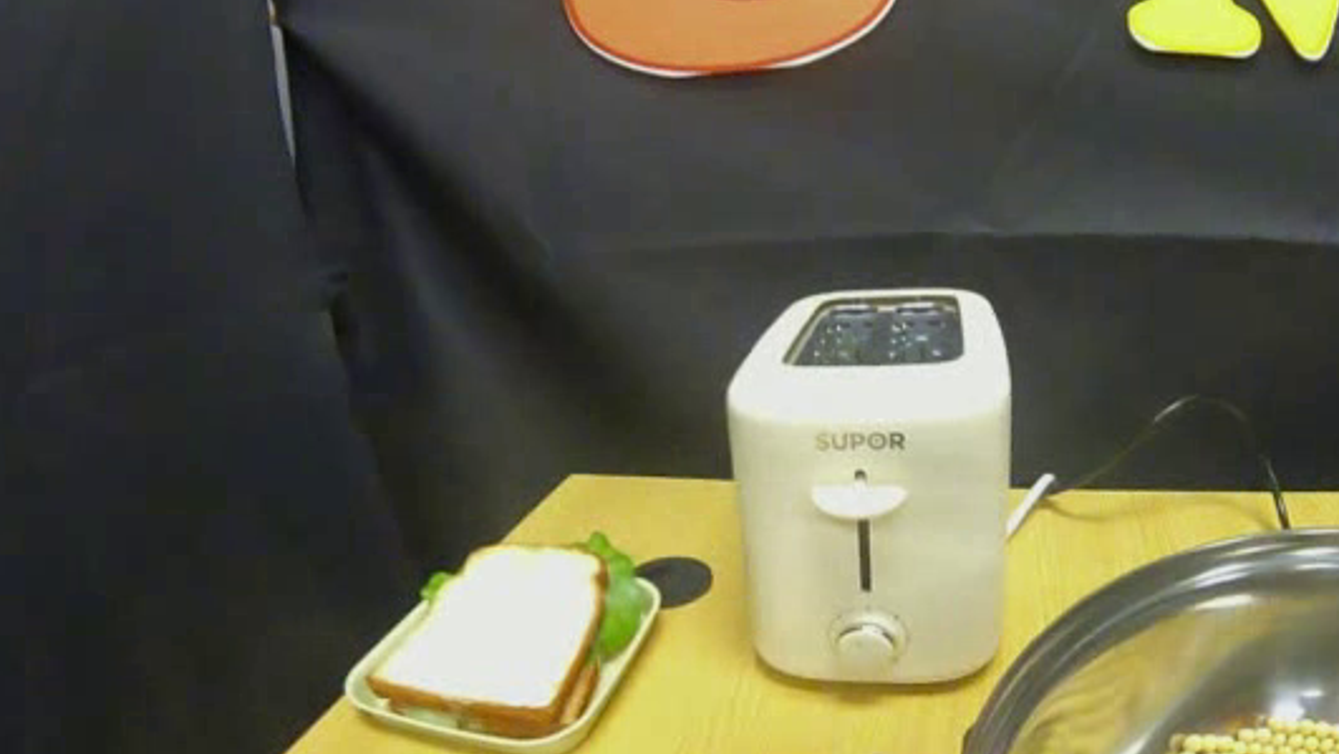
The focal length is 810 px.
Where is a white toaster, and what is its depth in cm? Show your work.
Position in the image: (876, 394)
Edge pixels: (737, 485), (1009, 485)
Span in the image = 1009 - 737 = 272 px
Real span ≈ 10.6 cm
Depth = focal length · real span / span in the image = 810 · 10.6 / 272 = 31.6 cm
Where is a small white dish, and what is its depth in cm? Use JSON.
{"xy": [394, 714], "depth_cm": 32.4}
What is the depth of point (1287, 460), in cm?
56.8
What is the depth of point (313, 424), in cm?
62.5
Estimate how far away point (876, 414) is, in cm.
29.0
